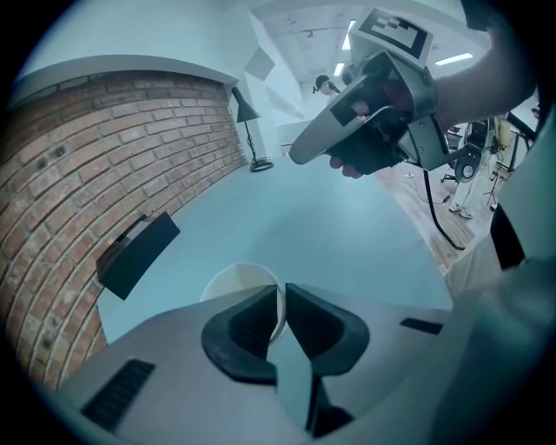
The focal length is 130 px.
viewer distance to point (230, 202): 44 cm
point (304, 275) depth value: 18 cm
closer: point (300, 269) or point (226, 243): point (300, 269)
point (182, 235) distance from viewpoint: 33 cm
viewer distance to point (239, 196): 46 cm
sensor-to-point (290, 225) distance: 28 cm
